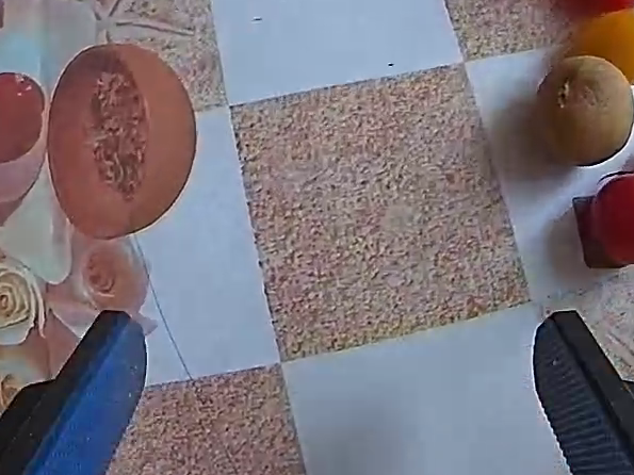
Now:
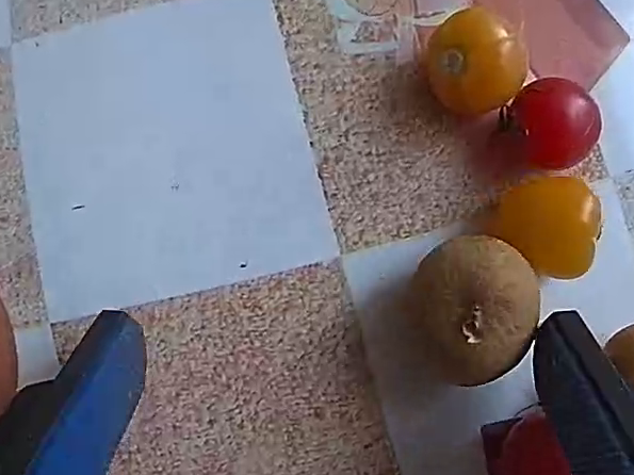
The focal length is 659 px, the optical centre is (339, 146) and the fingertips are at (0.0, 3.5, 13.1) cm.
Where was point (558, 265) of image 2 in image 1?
[628, 69]
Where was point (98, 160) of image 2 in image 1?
out of view
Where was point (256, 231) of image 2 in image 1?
[398, 43]
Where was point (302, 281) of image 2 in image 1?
[435, 78]
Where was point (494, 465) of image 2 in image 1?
[585, 232]
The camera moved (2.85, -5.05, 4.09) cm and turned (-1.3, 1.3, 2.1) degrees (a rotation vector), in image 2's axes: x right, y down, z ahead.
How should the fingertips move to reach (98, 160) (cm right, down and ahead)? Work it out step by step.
In image 1: out of view, so can't triangulate
Estimated depth ≈ 13.7 cm
Right of the camera ≈ -5.3 cm
Down from the camera ≈ 0.3 cm
From the fingertips = (right, down, depth) − fingertips = (-5.3, 0.3, 13.7) − (0.0, 3.5, 13.1) = (-5.3, -3.2, 0.6) cm
Is that point where the fingertips would close? no
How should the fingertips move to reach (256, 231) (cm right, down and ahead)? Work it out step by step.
In image 1: (398, 43)
Lens distortion: small
Corrected for the turn = (398, 43) rotated by (1.3, -1.3, -2.1) degrees = (379, 26)
Parallax in y = 26 − 231 = -205 px
Pixels from centre = 26 − 146 = -120 px
Depth = (focal length × move down − pixels from centre × move ahead) / parallax = (659 × (-5.05) − (-120) × 4.09) / (-205) = (-3327.95 − (-490.8)) / (-205) = -2837.15 / (-205) = 13.8 cm
Right of the camera = (x − centre x) × depth / focal length = (256 − 339) × 13.8 / 659 = -1.7 cm
Down from the camera = (y − centre y) × depth / focal length = (231 − 146) × 13.8 / 659 = 1.8 cm
From the fingertips = (right, down, depth) − fingertips = (-1.7, 1.8, 13.8) − (0.0, 3.5, 13.1) = (-1.7, -1.7, 0.7) cm
Is that point where the fingertips would close? maybe
